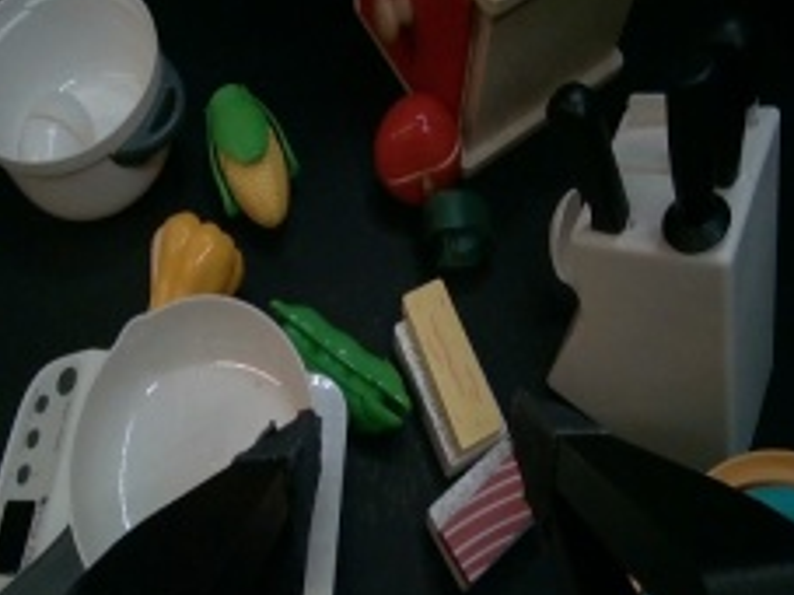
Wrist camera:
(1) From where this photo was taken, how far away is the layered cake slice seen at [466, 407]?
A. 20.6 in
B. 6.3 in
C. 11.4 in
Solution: C
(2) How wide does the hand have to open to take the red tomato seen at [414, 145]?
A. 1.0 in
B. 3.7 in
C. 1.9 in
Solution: C
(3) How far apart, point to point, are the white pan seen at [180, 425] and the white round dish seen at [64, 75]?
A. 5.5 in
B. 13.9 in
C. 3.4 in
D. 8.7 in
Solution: D
